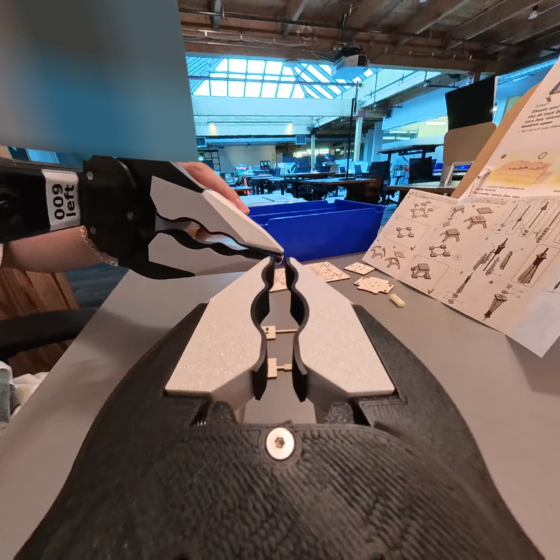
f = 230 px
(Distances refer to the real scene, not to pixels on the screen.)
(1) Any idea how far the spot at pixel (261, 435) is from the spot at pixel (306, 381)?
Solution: ~2.4 centimetres.
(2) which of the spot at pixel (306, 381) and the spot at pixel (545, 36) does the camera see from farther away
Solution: The spot at pixel (545, 36).
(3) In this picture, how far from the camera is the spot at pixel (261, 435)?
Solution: ~5.1 centimetres.
